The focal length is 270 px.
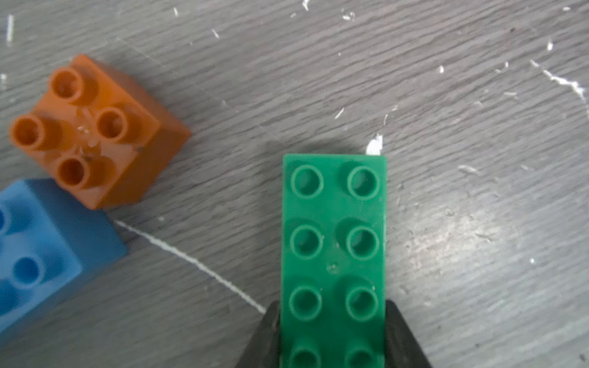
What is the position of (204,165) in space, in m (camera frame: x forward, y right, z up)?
(0.100, -0.031, 0.007)

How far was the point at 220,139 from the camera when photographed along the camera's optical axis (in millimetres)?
99

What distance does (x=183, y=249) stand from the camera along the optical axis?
3.99 inches

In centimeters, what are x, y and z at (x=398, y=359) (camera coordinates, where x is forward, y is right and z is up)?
(6.7, 2.7, -4.2)

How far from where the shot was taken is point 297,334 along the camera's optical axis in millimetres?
78

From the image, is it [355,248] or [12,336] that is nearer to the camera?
[355,248]

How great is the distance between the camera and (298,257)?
0.077 meters

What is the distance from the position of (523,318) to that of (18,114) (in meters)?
0.196

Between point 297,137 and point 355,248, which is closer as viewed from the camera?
point 355,248

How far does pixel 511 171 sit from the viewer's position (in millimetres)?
90

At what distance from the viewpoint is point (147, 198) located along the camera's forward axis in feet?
0.334

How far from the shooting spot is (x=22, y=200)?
0.088m

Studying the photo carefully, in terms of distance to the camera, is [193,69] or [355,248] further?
[193,69]

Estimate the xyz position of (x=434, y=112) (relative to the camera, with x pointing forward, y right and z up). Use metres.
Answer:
(0.091, 0.052, 0.025)

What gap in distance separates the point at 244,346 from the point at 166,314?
3.0 cm

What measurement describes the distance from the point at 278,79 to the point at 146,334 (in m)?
0.097

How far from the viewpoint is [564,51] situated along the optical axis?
0.086m

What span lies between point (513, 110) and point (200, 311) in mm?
134

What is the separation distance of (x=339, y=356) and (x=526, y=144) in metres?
0.096

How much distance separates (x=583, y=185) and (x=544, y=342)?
0.058m

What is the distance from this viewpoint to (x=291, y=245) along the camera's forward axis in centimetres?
7.5
